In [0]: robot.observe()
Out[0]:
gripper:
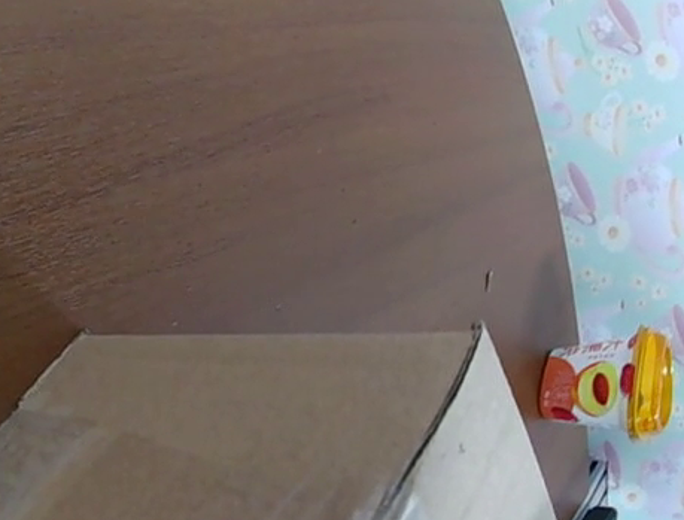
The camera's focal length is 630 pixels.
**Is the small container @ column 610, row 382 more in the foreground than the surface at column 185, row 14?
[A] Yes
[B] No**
B

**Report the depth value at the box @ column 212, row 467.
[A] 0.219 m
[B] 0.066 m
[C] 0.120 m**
C

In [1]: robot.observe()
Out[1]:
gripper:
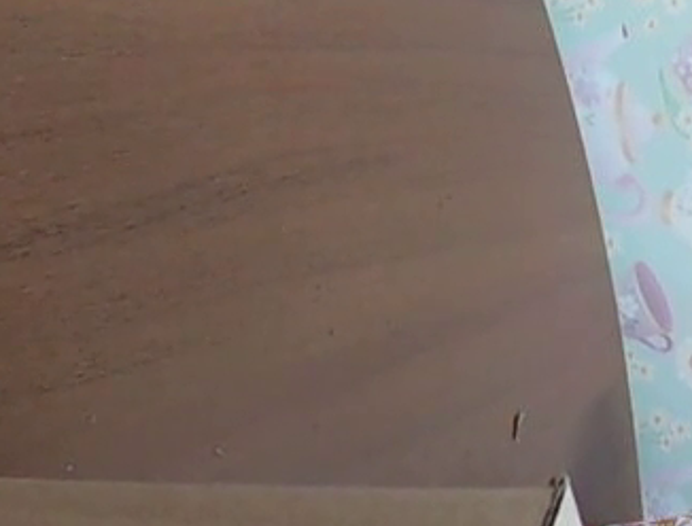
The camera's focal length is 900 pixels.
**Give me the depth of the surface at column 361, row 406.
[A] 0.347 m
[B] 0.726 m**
A

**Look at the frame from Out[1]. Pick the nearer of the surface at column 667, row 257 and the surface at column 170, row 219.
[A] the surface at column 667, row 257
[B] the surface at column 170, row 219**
B

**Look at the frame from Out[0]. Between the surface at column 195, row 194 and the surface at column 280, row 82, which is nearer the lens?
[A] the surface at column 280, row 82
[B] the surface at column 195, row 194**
B

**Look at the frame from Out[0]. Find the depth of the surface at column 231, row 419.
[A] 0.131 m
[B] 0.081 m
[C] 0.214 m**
A

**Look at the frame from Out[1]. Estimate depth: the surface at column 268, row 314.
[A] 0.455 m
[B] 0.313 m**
B

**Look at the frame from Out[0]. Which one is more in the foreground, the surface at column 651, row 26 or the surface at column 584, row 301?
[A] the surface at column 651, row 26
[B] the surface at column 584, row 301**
A

